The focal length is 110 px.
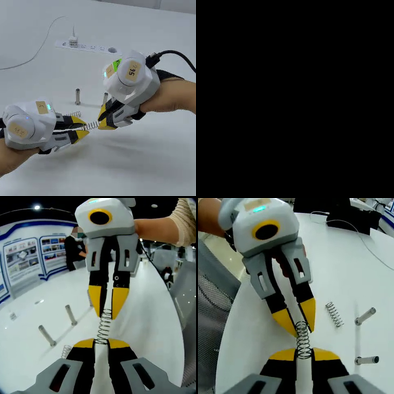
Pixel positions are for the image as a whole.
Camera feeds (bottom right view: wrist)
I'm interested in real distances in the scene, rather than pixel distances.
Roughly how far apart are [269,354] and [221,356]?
0.11 meters

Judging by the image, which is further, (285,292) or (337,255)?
(337,255)

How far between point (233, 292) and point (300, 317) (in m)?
0.17

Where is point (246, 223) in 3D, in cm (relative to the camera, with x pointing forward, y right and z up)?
(7.6, -4.4, 6.2)

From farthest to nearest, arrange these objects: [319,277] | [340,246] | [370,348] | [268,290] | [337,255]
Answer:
[340,246] → [337,255] → [319,277] → [370,348] → [268,290]

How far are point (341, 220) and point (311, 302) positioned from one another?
1.538ft

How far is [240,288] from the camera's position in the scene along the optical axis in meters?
0.25

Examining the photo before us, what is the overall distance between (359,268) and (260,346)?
1.040ft

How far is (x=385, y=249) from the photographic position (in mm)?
358

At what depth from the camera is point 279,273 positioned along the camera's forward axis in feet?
0.87

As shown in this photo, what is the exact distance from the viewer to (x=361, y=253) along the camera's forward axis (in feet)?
1.06

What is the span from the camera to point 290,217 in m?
0.09

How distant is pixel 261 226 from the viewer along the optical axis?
8.4cm

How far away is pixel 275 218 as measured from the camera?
3.23 inches

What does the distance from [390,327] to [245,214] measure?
1.068 feet

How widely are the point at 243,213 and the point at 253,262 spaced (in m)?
0.07

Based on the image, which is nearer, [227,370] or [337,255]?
[227,370]

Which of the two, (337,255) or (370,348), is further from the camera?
(337,255)

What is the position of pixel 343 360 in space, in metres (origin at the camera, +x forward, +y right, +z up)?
(0.164, 0.082, -0.116)

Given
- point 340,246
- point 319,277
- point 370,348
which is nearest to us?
point 370,348

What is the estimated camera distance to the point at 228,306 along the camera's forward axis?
31.5cm

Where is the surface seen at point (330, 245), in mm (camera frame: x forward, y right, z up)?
(336, 112, 170)

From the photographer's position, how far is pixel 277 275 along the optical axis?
0.860ft
